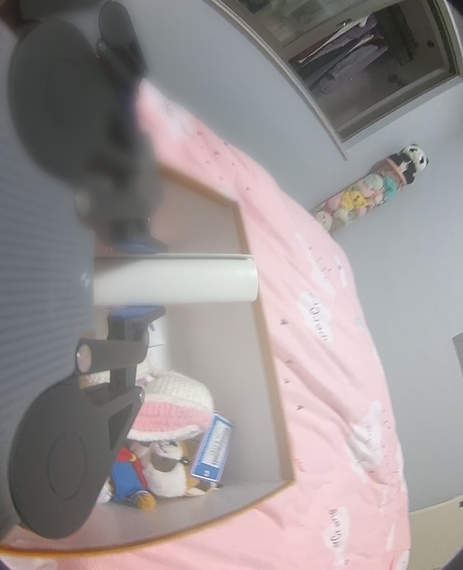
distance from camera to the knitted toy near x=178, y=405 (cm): 16.2
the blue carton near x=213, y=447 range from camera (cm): 19.6
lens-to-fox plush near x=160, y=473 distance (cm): 15.7
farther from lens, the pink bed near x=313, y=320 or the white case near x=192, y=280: pink bed
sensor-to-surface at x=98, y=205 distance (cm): 6.3
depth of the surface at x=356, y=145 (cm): 162.2
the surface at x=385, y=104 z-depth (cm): 145.3
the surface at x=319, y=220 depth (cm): 204.6
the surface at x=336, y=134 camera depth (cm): 154.2
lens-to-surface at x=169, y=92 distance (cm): 115.4
